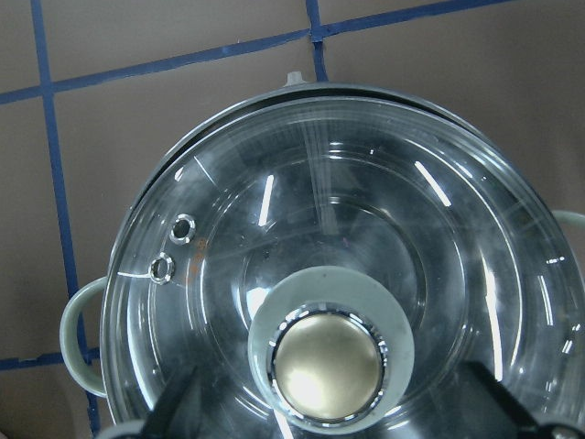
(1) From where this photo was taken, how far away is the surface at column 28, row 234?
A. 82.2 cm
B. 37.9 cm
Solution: B.
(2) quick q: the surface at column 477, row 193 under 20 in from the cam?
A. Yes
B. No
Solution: A.
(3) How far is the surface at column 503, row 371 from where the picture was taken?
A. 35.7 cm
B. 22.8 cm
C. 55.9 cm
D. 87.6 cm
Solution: B.
